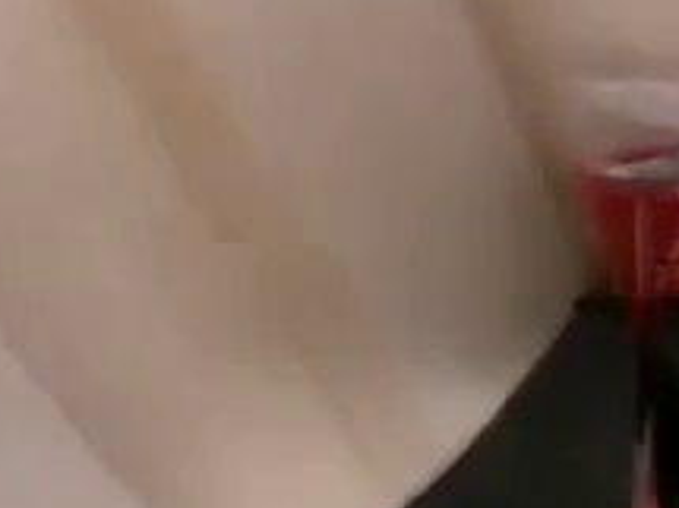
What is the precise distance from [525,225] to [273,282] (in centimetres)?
2.5

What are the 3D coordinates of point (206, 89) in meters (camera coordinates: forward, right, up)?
(0.093, -0.011, 0.015)

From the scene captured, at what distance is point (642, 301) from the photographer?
100 mm

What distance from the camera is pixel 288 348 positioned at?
0.104m

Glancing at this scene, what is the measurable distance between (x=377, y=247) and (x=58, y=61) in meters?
0.033

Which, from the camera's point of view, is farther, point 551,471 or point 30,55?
point 30,55

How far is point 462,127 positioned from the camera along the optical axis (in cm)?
9.7

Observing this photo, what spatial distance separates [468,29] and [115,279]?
0.130ft

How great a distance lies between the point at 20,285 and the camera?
9.9 centimetres

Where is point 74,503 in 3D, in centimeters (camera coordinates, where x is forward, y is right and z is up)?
(10.8, -2.5, -2.4)

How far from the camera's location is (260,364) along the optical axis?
4.12 inches

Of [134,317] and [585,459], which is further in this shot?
[134,317]

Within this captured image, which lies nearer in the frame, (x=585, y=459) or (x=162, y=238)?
(x=585, y=459)

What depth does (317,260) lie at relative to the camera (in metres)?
0.101

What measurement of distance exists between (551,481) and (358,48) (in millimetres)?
44

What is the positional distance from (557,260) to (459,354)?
0.014 metres

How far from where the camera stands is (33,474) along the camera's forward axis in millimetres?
107

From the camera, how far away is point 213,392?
0.105 meters

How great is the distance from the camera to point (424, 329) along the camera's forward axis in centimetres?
10.5

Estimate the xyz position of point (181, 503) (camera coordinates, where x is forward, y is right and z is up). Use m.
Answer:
(0.110, -0.015, -0.025)
